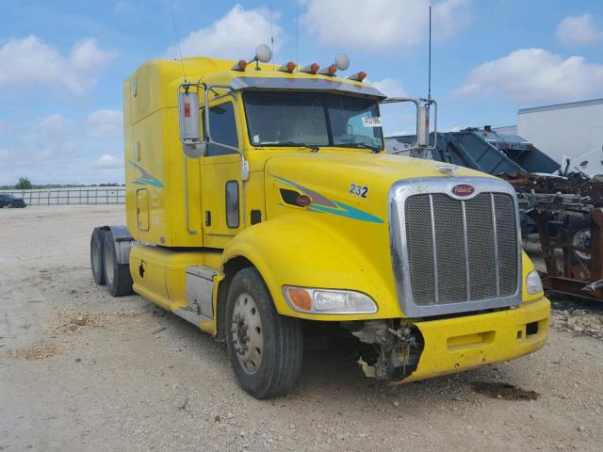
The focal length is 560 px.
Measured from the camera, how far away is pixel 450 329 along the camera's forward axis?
3889 millimetres

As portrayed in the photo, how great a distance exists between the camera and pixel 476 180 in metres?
4.25

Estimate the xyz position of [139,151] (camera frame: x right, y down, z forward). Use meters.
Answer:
(-2.16, -1.00, 7.56)

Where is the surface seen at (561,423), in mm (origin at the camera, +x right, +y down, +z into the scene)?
(1839, 1398, 3998)

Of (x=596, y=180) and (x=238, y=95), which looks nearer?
(x=238, y=95)

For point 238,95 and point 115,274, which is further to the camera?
point 115,274

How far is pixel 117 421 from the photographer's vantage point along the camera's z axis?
4.12 m

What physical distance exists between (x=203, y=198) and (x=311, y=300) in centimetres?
285

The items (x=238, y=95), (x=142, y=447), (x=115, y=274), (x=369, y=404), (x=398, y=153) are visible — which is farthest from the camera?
(x=115, y=274)

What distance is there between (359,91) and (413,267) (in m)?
2.57

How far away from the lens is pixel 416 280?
13.0ft

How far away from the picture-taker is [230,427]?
402 cm

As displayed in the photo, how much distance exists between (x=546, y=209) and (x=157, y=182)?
4976 mm

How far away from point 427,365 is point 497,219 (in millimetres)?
1263

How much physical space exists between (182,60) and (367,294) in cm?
443

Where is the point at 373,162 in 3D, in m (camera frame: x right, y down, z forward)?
(0.61, -0.54, 4.77)

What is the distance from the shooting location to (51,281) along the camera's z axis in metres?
10.3

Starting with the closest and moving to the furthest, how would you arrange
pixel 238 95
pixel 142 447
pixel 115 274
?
pixel 142 447 → pixel 238 95 → pixel 115 274

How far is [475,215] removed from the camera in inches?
165

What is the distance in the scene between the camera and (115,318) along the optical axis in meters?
7.32

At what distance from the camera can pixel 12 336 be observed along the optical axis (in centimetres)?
644

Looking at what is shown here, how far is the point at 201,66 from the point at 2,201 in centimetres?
4461

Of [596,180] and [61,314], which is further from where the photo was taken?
[596,180]
